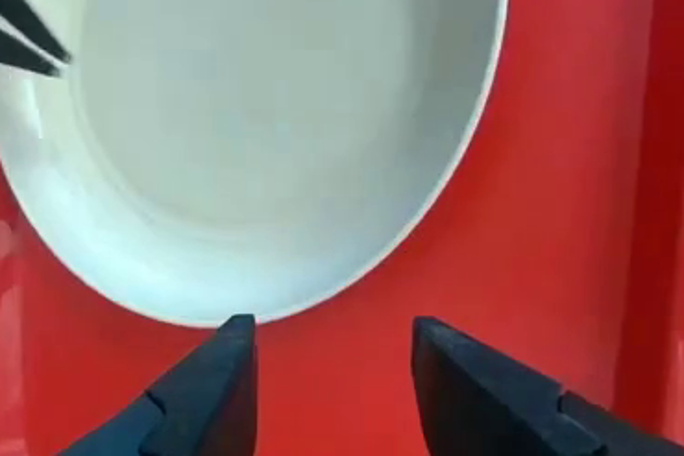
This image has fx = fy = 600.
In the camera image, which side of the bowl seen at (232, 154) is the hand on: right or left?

right

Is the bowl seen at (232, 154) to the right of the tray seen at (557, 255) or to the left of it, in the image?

left

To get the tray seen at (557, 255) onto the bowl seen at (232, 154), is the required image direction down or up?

up

